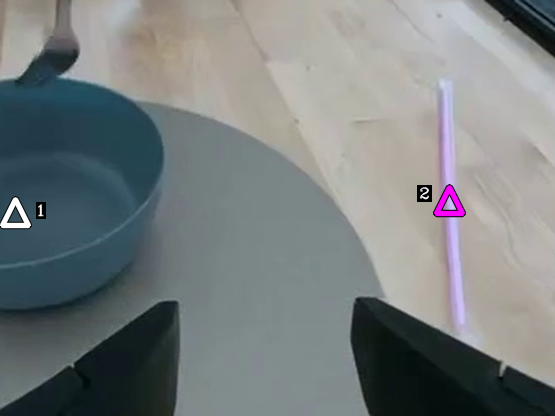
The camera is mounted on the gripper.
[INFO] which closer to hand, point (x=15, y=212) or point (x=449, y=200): point (x=15, y=212)
